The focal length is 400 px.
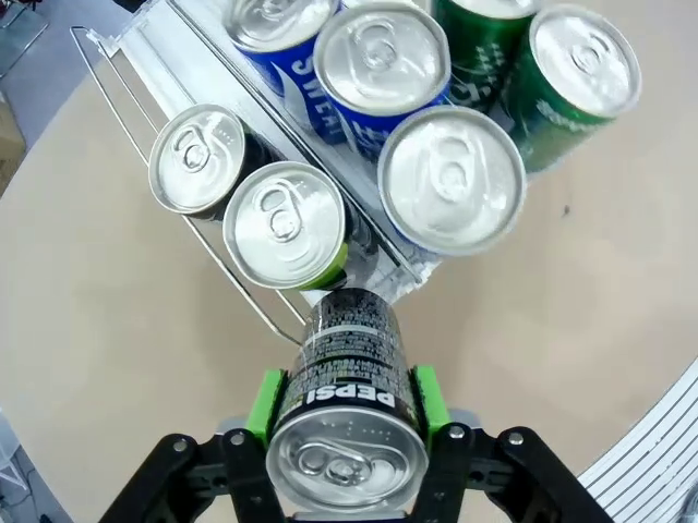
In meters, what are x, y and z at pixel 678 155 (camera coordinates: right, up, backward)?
(0.281, 0.093, -0.242)

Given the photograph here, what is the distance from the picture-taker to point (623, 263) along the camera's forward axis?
0.252m

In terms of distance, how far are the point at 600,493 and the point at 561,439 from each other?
0.082 metres

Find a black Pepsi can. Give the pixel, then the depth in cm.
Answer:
[347, 365], 11.9 cm

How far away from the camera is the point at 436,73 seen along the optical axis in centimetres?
13.3

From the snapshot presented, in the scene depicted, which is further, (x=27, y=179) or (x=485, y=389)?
(x=27, y=179)

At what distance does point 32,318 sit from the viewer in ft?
1.063

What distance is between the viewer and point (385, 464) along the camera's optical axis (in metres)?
0.104

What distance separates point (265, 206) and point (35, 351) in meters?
0.377

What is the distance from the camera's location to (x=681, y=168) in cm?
24.2

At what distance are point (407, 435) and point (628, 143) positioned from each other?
293 millimetres

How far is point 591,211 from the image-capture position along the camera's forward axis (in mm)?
255

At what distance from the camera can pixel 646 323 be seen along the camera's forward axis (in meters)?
0.250

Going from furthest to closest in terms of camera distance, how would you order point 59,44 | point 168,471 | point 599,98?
point 59,44
point 599,98
point 168,471

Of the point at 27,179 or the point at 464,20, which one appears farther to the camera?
the point at 27,179

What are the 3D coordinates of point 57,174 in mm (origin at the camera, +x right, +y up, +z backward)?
(-303, 92, -318)

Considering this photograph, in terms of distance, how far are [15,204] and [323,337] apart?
430 mm

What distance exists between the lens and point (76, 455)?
0.318 metres
